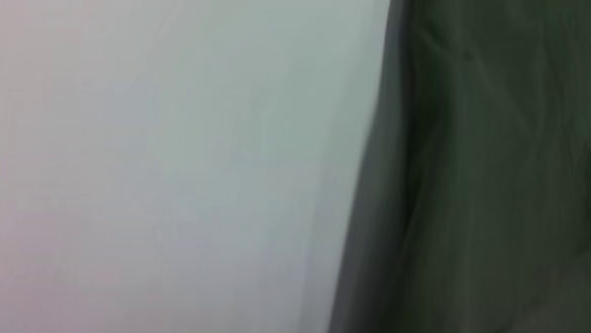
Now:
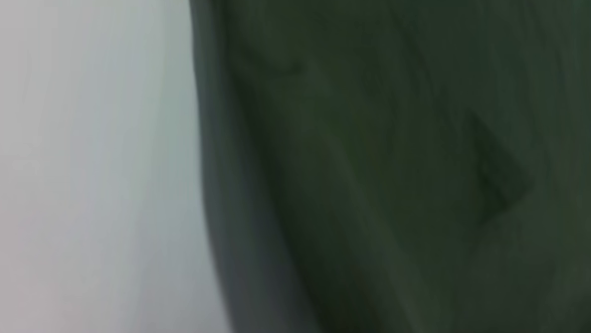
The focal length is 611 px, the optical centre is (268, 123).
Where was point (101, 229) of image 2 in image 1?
[298, 141]
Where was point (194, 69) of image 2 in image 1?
[387, 32]
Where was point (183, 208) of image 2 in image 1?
[358, 147]
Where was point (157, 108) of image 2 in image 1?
[355, 54]
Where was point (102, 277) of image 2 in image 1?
[292, 180]
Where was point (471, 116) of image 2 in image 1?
[589, 151]
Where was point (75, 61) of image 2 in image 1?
out of view
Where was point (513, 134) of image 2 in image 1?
out of view
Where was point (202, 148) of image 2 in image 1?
[380, 101]
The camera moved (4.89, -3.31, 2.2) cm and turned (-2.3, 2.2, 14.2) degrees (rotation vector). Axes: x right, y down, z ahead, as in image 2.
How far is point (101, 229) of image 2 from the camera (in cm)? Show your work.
In image 1: (298, 141)
Lens distortion: small
Without the rotation = (298, 141) rotated by (2.3, -2.2, -14.2) degrees = (275, 112)
Parallax in x = 275 − 101 = 174 px
Pixels from centre = 275 − 268 = 7 px
Depth = (focal length × move right − pixels from centre × move ahead) / parallax = (611 × 4.89 − 7 × 2.2) / 174 = (2987.79 − 15.4) / 174 = 2972.39 / 174 = 17.1 cm
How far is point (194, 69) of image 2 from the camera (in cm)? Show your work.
In image 1: (387, 32)
Lens distortion: small
Without the rotation = (387, 32) rotated by (2.3, -2.2, -14.2) degrees = (335, -16)
Parallax in x = 335 − 194 = 141 px
Pixels from centre = 335 − 268 = 67 px
Depth = (focal length × move right − pixels from centre × move ahead) / parallax = (611 × 4.89 − 67 × 2.2) / 141 = (2987.79 − 147.4) / 141 = 2840.39 / 141 = 20.1 cm
